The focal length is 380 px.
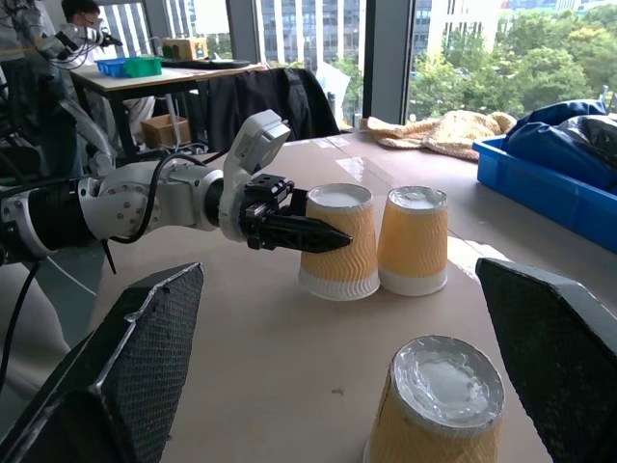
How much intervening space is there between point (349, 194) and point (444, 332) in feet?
0.451

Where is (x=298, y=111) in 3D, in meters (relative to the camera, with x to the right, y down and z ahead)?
(-0.007, -0.325, 1.021)

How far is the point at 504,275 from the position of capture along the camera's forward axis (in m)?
0.088

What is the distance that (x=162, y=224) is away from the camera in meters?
0.364

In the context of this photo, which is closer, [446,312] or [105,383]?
[105,383]

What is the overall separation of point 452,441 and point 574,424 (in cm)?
11.5

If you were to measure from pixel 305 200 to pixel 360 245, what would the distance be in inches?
2.89

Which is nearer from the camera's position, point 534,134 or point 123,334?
point 123,334

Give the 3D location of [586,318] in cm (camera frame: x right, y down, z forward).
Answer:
(4.9, 1.5, 6.5)

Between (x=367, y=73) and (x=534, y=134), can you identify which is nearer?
(x=534, y=134)

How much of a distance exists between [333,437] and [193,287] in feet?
0.635

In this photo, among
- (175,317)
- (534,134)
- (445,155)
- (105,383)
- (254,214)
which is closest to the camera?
(105,383)

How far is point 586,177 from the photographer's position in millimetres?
423

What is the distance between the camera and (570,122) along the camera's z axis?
0.452m

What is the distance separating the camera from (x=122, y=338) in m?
0.064

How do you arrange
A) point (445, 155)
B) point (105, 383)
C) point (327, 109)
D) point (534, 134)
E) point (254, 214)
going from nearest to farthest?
point (105, 383)
point (254, 214)
point (534, 134)
point (445, 155)
point (327, 109)

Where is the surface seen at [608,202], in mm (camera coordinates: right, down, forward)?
(318, -32, 389)

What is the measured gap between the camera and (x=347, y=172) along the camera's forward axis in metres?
0.649

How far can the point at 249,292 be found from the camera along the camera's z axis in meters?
0.365

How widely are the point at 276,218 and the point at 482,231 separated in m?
0.263

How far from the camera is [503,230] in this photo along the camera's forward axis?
44.4cm

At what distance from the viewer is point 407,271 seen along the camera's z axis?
0.340 meters

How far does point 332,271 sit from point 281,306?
58mm
